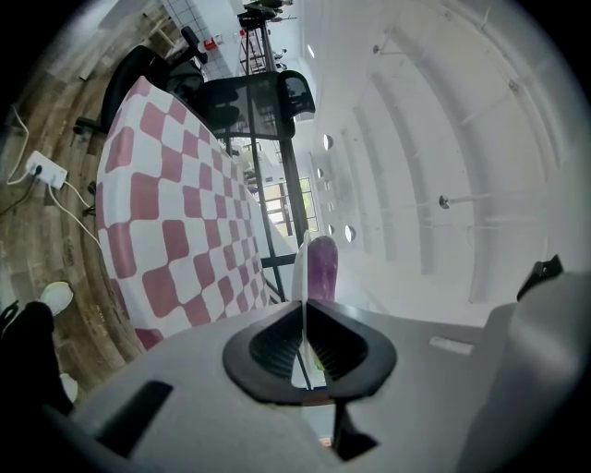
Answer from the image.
The 3D distance between the spot at (174, 265) and the spot at (245, 275) comes to thirty-four centimetres.
The real-world distance between the spot at (173, 166) and the spot at (207, 220) is approximately eighteen centimetres.
The spot at (173, 166) has a depth from the camera of twenty-five centimetres.
The estimated depth of the spot at (255, 253) from the camera is seventy-two centimetres.
